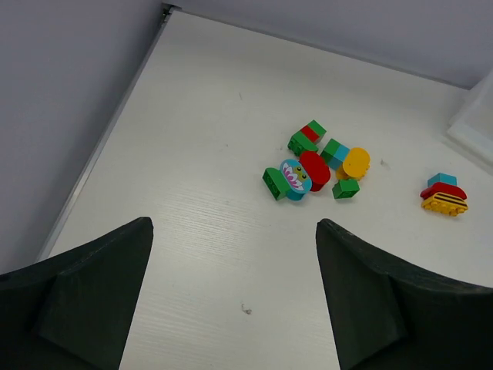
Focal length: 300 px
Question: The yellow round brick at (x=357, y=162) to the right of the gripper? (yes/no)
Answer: yes

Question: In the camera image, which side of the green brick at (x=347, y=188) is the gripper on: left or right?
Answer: left

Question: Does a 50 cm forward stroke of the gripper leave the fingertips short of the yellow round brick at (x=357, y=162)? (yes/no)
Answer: no

